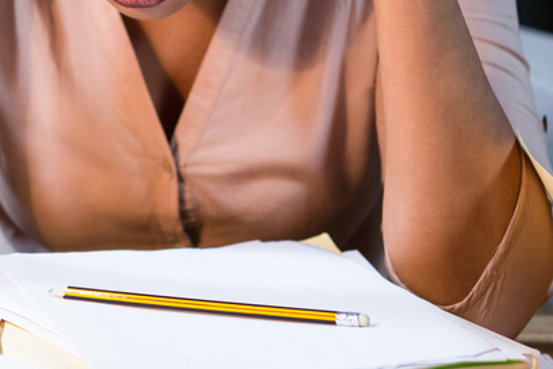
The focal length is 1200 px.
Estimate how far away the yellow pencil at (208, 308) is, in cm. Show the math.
Opposite edges: (50, 291), (369, 320)
Actual size across the line of sight ≈ 20.4 cm
Apparent size = √((369 - 50)² + (320 - 291)²) = 320 px
Depth = focal length × actual size / apparent size = 1200 × 20.4 / 320 = 76.5 cm
